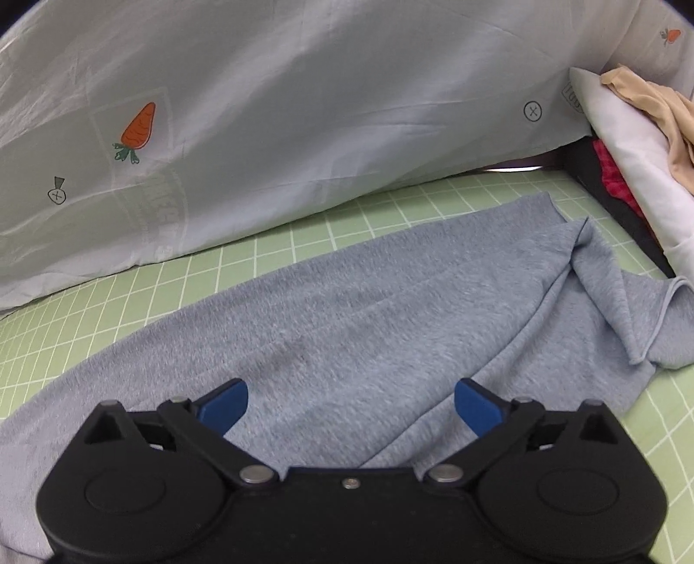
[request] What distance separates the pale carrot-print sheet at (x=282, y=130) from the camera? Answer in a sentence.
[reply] Relative to the camera, the pale carrot-print sheet at (x=282, y=130) sits at a depth of 26.0 cm.
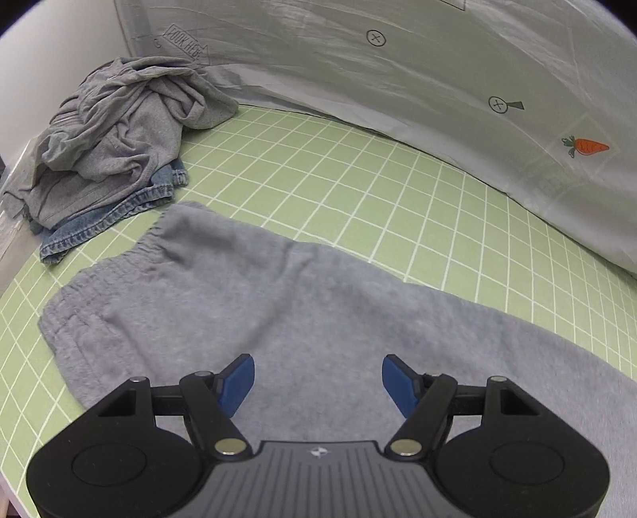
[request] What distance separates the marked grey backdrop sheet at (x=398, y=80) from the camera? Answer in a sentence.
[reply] Relative to the camera, the marked grey backdrop sheet at (x=398, y=80) sits at a depth of 34.8 cm.
